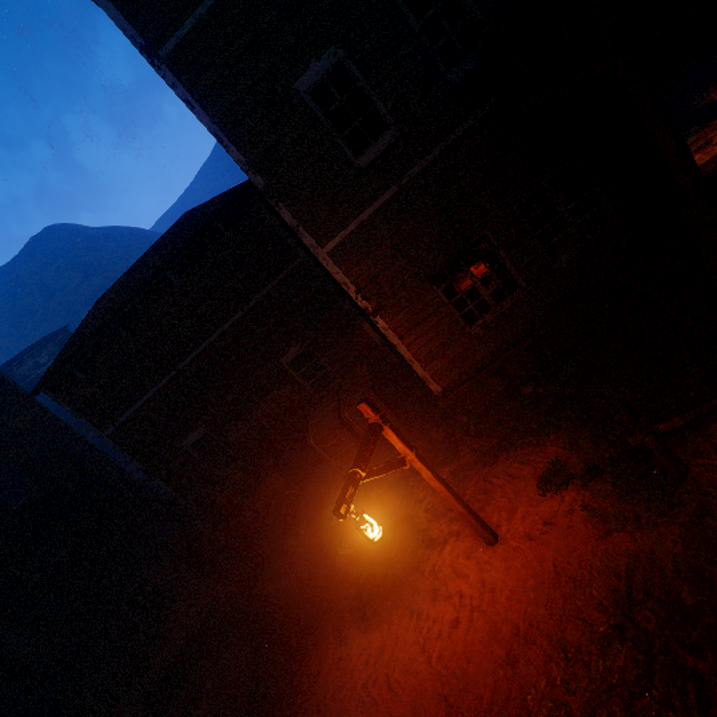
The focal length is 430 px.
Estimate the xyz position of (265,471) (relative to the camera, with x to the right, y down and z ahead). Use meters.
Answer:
(-2.72, 3.29, 12.34)

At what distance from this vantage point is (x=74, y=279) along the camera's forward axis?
242 feet

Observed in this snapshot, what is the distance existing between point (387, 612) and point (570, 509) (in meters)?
3.53

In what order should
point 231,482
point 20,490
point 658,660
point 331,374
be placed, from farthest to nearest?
point 20,490 → point 331,374 → point 231,482 → point 658,660

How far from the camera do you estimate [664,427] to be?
555cm

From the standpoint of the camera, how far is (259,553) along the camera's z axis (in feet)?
35.7

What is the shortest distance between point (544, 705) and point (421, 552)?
3.11 metres

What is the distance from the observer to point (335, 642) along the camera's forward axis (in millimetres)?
7672

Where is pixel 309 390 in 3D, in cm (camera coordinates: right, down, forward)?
(-142, 91, 1217)

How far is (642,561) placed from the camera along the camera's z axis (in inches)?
214

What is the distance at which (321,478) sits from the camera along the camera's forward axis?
12.5 meters

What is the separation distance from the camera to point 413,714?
5.87m

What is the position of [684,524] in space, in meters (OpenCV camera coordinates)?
(4.03, 2.05, 5.42)

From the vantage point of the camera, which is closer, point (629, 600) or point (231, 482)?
point (629, 600)

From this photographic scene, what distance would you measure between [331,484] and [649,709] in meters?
8.31

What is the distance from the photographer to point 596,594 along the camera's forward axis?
5493 mm

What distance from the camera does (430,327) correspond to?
8728mm

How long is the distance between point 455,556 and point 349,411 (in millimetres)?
4022

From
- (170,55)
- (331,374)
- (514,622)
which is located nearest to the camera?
(514,622)

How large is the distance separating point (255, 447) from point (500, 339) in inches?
306

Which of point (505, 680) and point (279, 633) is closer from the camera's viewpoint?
point (505, 680)

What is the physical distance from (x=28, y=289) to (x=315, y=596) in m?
89.5

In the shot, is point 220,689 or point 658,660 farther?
point 220,689
